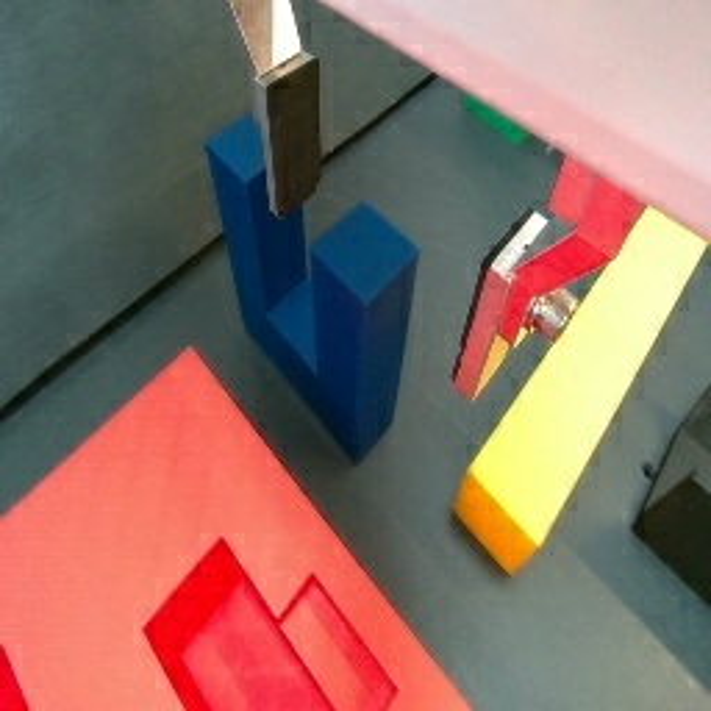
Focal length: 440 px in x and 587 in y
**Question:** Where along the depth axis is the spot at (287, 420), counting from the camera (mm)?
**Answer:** around 245 mm

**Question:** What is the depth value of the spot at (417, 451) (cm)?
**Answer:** around 23.8 cm

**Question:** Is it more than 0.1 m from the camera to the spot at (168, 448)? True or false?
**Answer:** true

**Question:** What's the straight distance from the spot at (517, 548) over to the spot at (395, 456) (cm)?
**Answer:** around 7.1 cm

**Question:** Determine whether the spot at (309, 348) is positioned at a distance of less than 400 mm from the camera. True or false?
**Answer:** true

